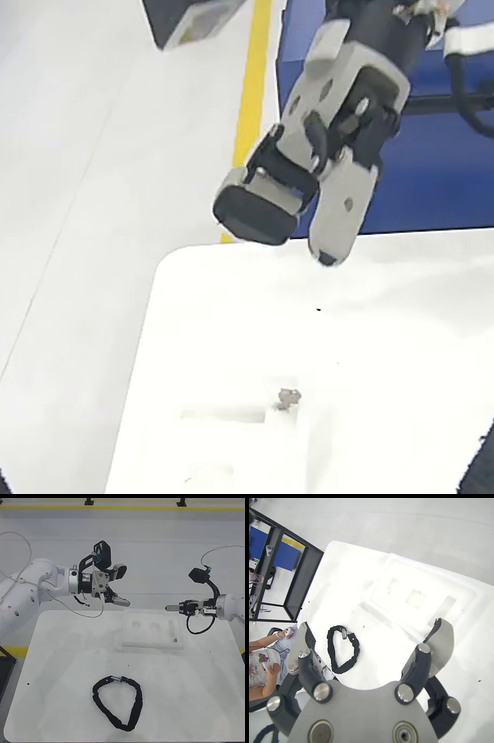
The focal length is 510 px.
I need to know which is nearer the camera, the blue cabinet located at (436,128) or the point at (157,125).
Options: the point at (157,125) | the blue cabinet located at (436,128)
the blue cabinet located at (436,128)
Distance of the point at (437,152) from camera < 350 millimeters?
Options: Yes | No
No
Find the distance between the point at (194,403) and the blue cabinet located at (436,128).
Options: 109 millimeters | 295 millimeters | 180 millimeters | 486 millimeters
486 millimeters
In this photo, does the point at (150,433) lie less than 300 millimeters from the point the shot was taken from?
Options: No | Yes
No
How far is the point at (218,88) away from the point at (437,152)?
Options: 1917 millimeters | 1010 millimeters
1917 millimeters
